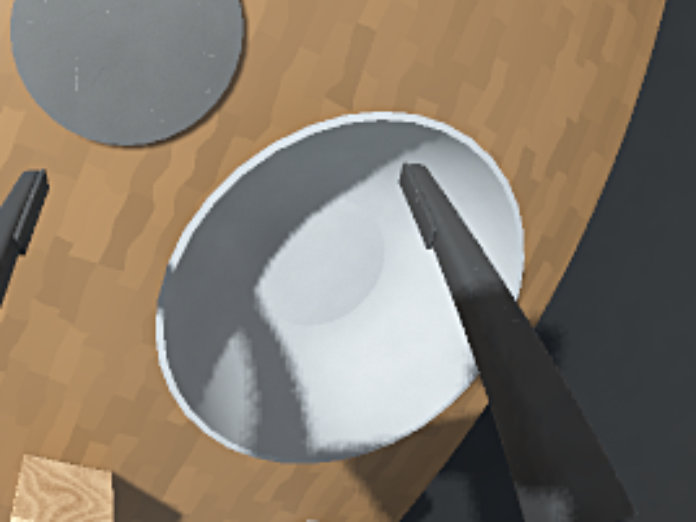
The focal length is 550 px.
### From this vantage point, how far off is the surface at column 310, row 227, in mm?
around 261mm

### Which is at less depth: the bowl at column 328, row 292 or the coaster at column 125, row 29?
the coaster

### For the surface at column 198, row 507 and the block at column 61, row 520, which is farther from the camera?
the surface at column 198, row 507

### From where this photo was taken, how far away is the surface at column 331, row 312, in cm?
around 28.6cm

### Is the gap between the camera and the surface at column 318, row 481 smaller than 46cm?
yes

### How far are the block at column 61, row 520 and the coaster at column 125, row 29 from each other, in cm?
around 24.0cm

